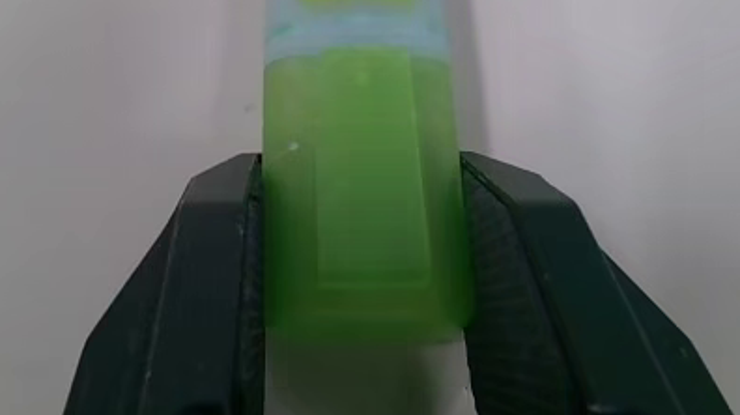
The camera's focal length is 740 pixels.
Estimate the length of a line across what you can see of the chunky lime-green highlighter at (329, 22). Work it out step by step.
Actual size ~ 2.2 cm
Edges: (269, 24), (441, 21)
Size in the image = sqrt((441 - 269)**2 + (24 - 21)**2) = 172 px
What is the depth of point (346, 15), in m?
0.09
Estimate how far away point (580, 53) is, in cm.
11.7
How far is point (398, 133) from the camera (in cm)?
8.6
